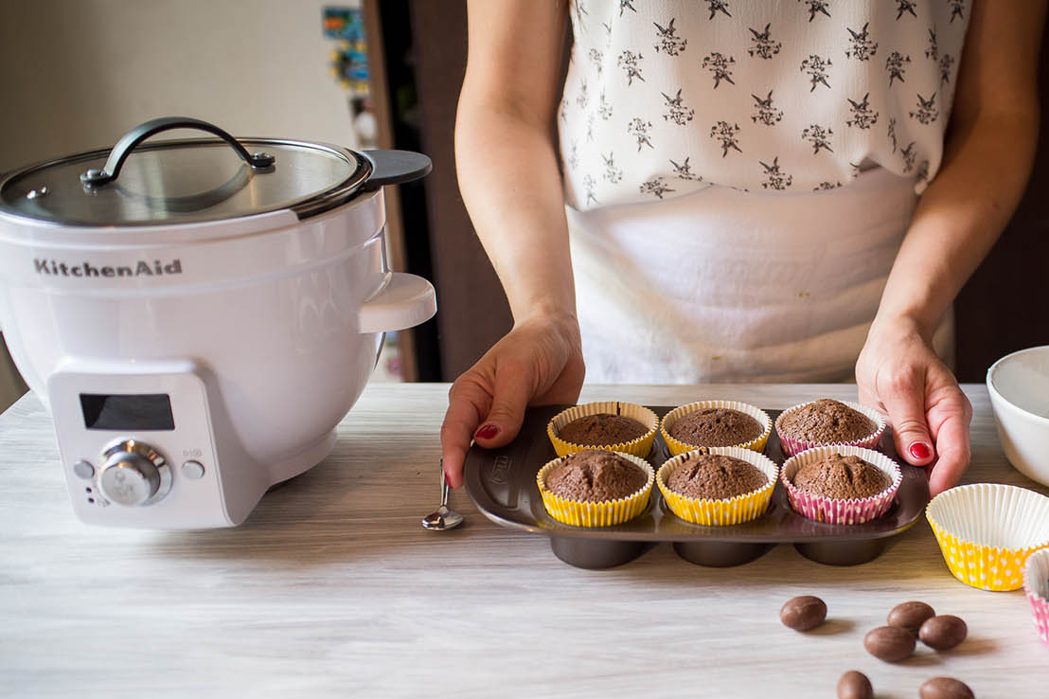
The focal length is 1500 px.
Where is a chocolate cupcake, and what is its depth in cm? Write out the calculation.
Location: (840, 483)
Opposite edges: (781, 482), (898, 485)
Span in the image = √((898 − 781)² + (485 − 482)²) = 117 px
Physical span ≈ 6.8 cm
Distance from the camera = focal length × physical span / span in the image = 1500 × 6.8 / 117 = 87.2 cm
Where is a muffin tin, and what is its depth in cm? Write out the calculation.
Location: (657, 524)
Opposite edges: (470, 492), (907, 528)
Span in the image = √((907 − 470)² + (528 − 492)²) = 438 px
Physical span ≈ 25.4 cm
Distance from the camera = focal length × physical span / span in the image = 1500 × 25.4 / 438 = 87.0 cm
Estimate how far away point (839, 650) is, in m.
0.802
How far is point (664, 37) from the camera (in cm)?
107.3
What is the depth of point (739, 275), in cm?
117.9
